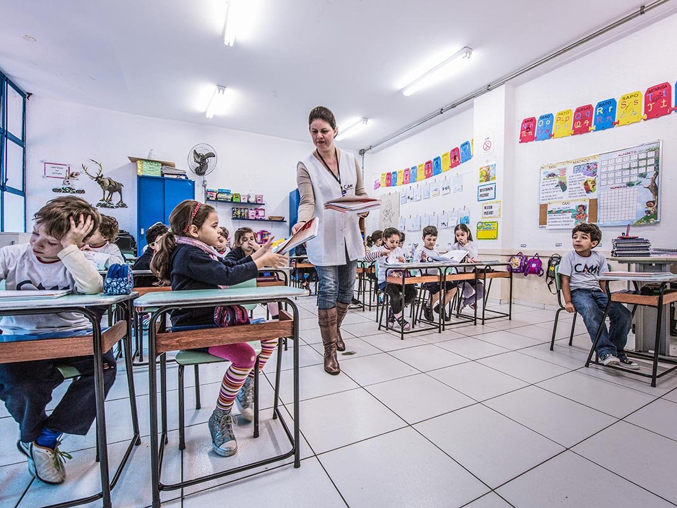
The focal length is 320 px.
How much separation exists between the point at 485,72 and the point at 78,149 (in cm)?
643

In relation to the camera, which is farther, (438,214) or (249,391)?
(438,214)

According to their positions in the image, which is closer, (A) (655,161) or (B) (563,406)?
(B) (563,406)

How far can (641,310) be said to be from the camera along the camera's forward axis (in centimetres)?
228

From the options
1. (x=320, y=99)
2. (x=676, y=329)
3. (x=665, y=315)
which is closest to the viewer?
(x=665, y=315)

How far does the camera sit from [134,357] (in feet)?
7.55

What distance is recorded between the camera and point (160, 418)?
1.42 metres

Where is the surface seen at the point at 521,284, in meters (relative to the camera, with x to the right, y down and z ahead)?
(2.46, 0.41, 4.31)

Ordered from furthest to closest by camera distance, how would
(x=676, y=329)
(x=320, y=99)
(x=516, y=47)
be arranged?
(x=320, y=99) > (x=516, y=47) > (x=676, y=329)

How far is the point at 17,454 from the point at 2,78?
5.65 m

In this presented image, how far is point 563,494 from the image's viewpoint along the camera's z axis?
102 centimetres

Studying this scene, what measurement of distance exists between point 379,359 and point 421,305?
1.80 meters

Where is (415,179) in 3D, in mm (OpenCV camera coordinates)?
(1510, -1457, 6248)

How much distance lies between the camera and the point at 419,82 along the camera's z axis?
14.6 ft

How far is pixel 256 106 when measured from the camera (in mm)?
5348

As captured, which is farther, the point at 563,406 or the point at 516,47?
the point at 516,47

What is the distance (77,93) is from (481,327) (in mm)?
6557

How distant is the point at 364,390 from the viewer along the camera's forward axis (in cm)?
173

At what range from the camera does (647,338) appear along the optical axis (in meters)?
2.30

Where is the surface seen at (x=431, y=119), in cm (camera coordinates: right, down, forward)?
(165, -240, 568)

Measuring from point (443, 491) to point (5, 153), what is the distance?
6.45 m

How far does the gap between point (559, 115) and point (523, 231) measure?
4.76 feet

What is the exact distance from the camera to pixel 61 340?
2.89 feet
